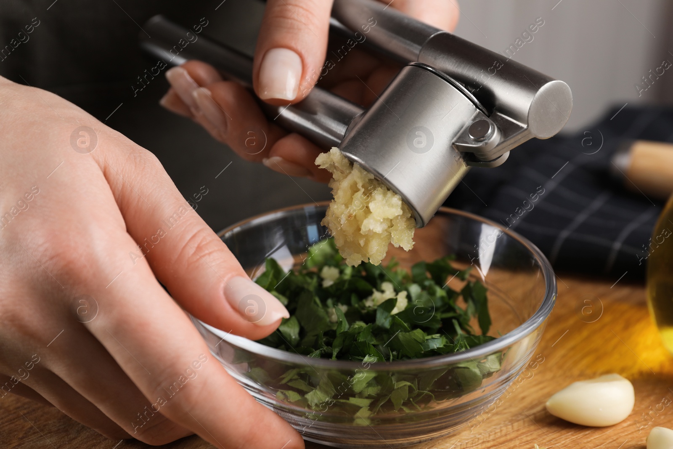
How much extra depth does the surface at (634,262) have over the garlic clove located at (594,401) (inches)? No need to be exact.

4 in

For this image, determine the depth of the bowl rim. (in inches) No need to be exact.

10 in

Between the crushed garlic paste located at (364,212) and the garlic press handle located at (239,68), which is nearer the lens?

The crushed garlic paste

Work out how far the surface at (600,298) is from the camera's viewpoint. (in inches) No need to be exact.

16 in

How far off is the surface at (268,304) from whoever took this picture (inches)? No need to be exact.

10 in

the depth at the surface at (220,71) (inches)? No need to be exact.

14 in

